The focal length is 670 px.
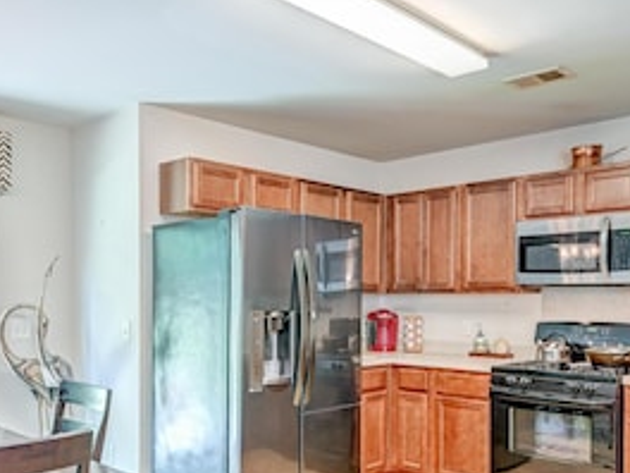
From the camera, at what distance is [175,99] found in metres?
3.86

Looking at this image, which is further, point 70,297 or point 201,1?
point 70,297

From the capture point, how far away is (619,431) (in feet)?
11.1

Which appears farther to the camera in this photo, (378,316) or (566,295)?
(378,316)

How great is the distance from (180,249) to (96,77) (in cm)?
96

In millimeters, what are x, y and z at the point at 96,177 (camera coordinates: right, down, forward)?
(-1360, -342, 4267)

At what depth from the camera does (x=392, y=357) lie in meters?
4.68

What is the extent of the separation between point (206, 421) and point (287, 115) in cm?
189

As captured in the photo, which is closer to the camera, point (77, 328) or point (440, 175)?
point (77, 328)

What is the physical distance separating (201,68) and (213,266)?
0.97 meters

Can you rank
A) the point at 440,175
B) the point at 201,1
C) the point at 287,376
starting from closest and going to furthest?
the point at 201,1 → the point at 287,376 → the point at 440,175

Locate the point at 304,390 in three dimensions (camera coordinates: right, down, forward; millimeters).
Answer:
(-56, 834, 3502)

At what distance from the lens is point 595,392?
3.48 meters

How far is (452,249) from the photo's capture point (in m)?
4.69

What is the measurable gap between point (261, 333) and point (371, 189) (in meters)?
2.36

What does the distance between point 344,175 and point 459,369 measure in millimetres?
1816

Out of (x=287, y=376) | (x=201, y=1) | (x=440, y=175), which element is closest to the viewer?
(x=201, y=1)

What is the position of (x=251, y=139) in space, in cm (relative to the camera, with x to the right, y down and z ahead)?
(-41, -61, 452)

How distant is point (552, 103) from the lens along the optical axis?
3.89 m

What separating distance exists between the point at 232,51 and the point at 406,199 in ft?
7.45

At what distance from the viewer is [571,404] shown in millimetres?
3553

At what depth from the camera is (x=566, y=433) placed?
3.59 metres

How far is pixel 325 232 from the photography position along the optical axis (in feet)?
12.3
